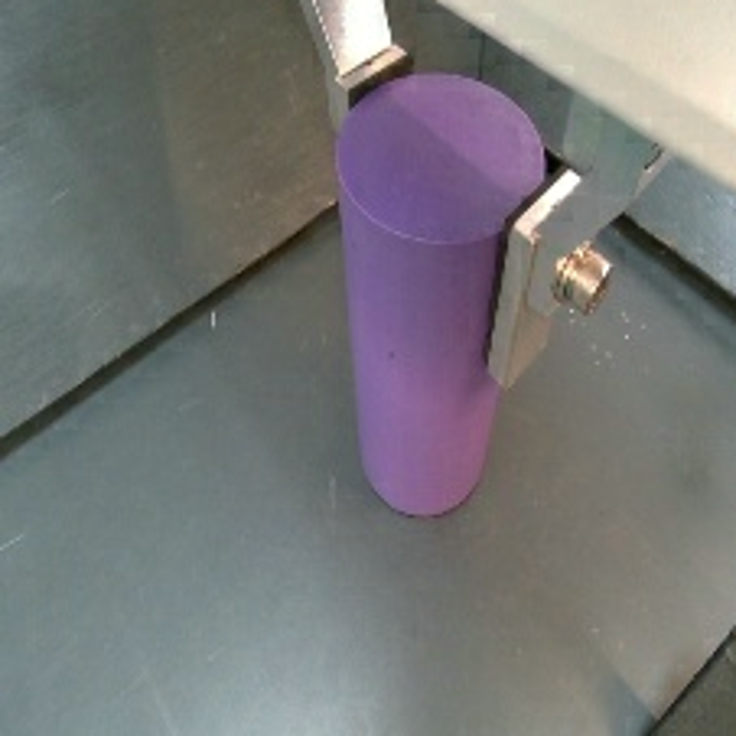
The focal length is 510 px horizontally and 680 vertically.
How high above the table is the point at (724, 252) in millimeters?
About 18 millimeters
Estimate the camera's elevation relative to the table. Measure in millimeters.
About 177 millimeters
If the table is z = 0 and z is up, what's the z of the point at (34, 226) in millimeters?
About 43 millimeters
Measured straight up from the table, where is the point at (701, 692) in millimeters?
About 26 millimeters
